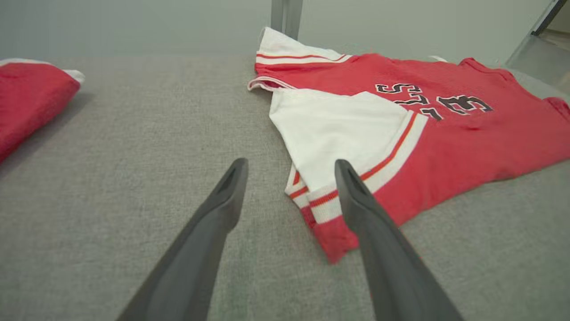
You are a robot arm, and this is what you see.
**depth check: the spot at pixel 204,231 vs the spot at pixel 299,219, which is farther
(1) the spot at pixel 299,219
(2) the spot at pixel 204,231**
1

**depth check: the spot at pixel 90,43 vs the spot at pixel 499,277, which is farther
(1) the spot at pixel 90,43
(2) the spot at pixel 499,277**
1

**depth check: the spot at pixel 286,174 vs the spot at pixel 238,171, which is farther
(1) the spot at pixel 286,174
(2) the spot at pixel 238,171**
1

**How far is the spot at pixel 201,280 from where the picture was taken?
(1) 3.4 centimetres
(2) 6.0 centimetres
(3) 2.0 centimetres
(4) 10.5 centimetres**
2

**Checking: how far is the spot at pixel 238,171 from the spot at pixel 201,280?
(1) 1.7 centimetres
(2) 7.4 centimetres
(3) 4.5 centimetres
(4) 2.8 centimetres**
3

